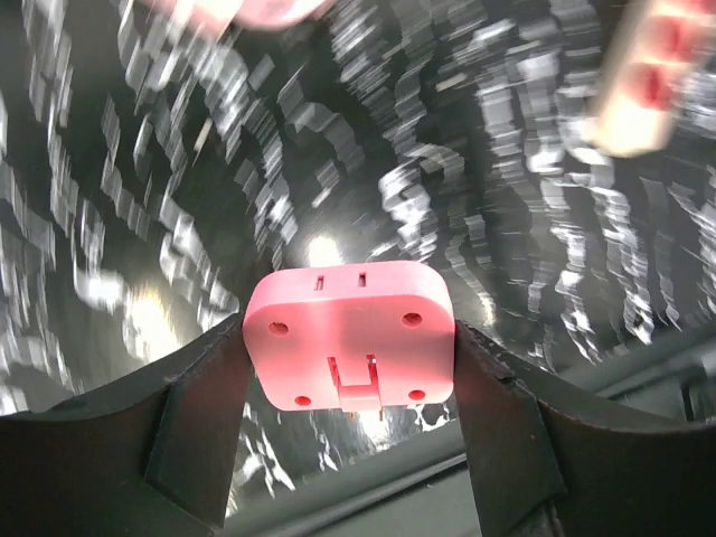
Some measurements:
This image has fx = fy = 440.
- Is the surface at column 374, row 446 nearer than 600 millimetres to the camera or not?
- yes
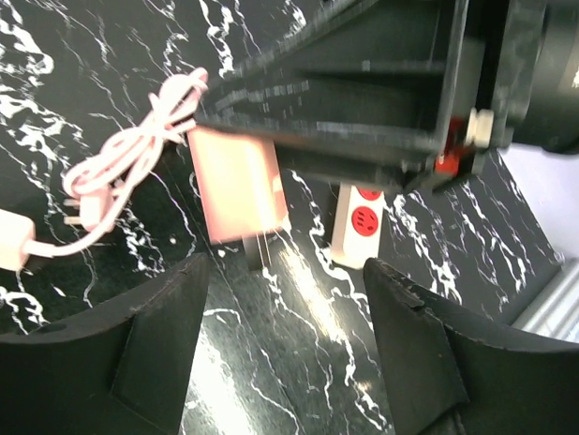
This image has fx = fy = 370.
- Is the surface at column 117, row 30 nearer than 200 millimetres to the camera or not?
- no
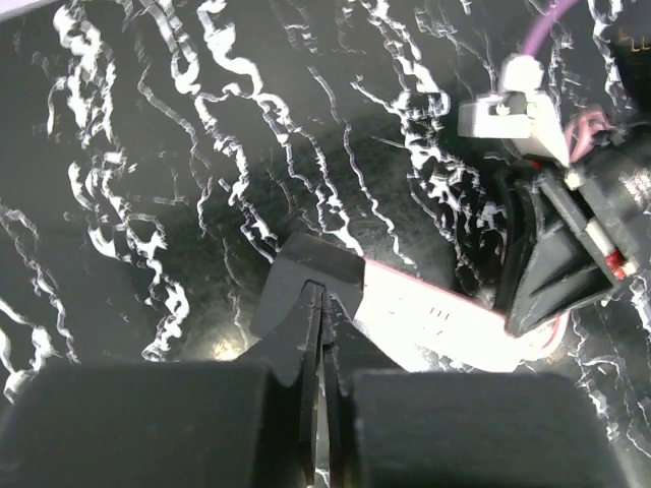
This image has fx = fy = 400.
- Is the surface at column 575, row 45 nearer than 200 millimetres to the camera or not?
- no
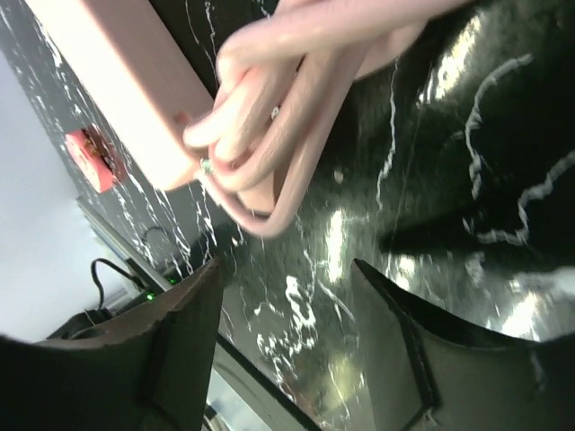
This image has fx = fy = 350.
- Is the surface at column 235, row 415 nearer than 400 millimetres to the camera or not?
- no
